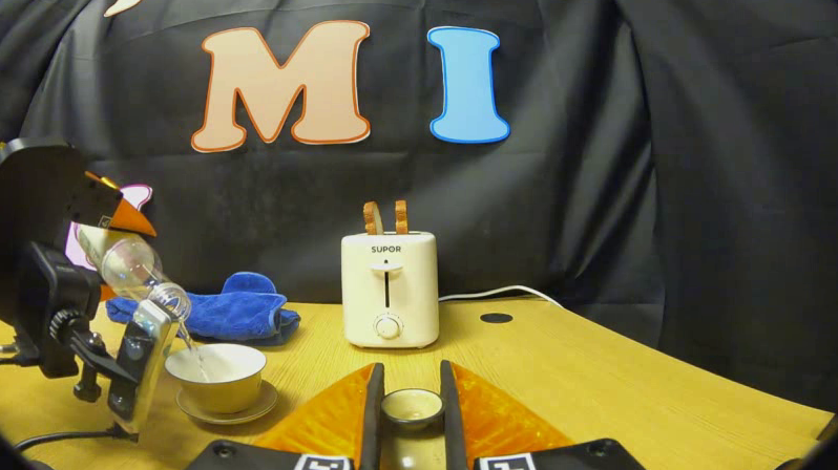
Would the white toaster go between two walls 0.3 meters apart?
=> yep
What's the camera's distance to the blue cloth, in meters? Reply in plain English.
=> The camera sees the blue cloth at a depth of 0.414 meters.
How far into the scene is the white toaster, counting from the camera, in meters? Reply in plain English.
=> The image puts the white toaster at a depth of 0.409 meters.
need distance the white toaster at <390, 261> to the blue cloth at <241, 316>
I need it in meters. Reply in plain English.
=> The white toaster at <390, 261> and the blue cloth at <241, 316> sit about 0.238 meters from each other.
